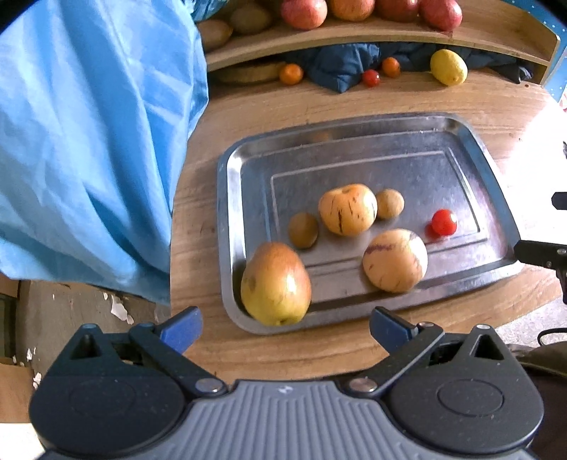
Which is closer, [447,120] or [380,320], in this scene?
[380,320]

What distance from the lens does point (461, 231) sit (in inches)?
8.39

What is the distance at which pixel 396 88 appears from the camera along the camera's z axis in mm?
288

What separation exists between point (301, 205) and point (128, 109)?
0.636 ft

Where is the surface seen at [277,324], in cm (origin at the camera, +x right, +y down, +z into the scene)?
(-0.7, 5.6, 17.9)

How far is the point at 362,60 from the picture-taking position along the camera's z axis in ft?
0.917

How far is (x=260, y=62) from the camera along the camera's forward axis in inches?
11.94

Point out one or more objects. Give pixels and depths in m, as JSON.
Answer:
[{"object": "shiny metal tray", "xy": [230, 184], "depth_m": 0.255}, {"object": "large yellow-red mango", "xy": [275, 283], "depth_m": 0.173}]

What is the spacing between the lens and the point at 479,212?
0.705 feet

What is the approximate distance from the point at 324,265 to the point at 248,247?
0.234ft

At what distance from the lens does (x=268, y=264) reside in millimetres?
179

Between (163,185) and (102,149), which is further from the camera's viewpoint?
(163,185)

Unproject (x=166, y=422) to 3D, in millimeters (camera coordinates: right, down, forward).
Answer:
(-26, 39, 43)

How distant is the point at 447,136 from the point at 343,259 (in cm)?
20.2

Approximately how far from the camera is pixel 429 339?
0.261 feet

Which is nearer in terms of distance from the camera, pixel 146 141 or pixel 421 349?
pixel 421 349

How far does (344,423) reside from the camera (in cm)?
4.6

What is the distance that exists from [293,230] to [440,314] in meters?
0.149
